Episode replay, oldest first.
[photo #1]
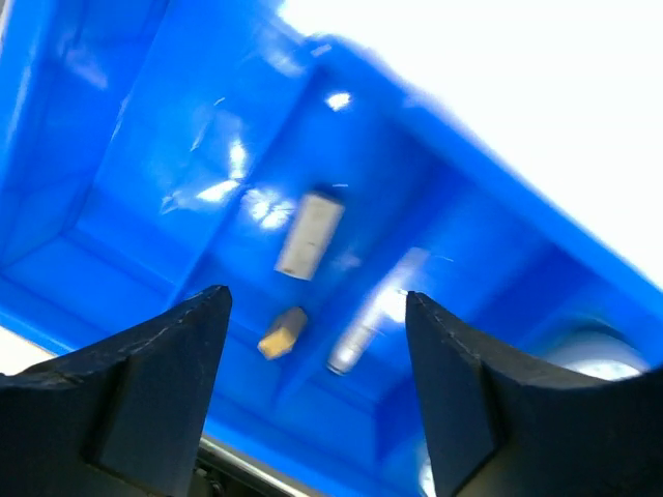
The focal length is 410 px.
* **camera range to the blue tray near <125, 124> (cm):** 22.8
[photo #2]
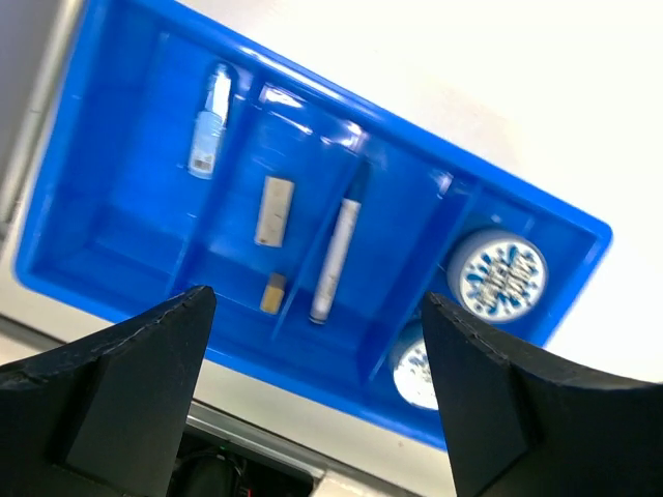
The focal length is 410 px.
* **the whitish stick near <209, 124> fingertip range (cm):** 20.3
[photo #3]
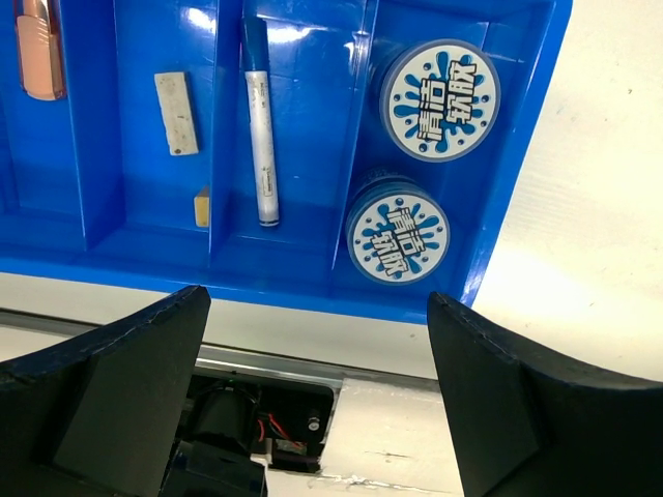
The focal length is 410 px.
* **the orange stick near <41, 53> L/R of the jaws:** left
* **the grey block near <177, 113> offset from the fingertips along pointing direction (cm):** 16.5
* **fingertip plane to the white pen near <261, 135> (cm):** 15.6
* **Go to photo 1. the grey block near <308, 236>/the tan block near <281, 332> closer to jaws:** grey block
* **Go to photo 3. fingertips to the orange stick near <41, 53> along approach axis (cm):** 17.2
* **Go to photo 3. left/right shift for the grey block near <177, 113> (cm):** left by 10.0
